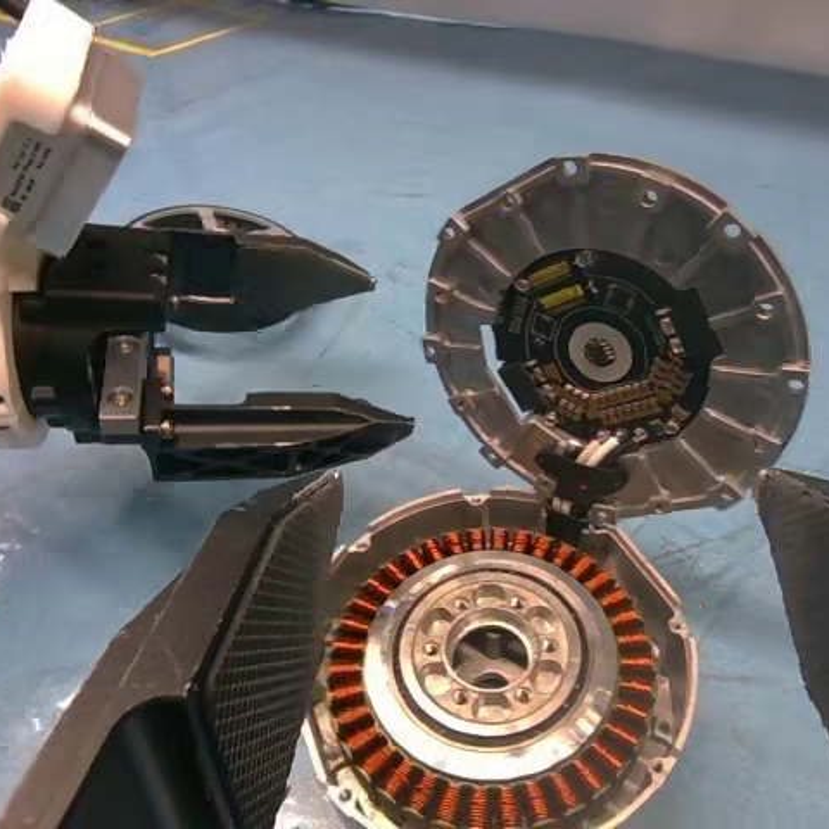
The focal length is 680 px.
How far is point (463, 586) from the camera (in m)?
0.178
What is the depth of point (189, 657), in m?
0.062
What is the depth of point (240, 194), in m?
0.422
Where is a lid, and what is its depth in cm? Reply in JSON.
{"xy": [613, 323], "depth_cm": 16.0}
